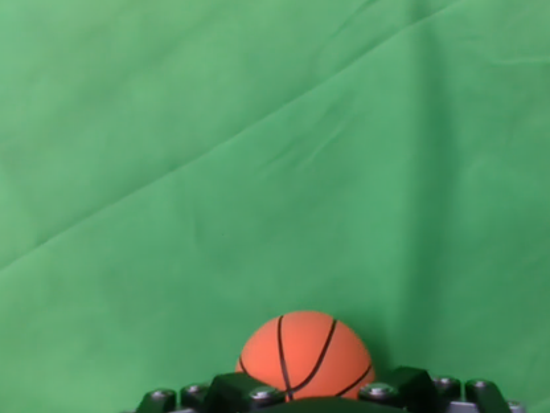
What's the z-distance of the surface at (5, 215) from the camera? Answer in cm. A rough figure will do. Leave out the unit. 30
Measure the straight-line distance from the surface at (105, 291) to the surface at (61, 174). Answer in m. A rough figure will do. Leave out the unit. 0.06
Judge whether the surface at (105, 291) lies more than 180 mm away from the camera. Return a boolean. true
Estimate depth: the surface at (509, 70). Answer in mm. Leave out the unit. 258
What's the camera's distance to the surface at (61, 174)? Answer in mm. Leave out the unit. 298
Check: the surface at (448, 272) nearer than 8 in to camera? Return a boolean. false
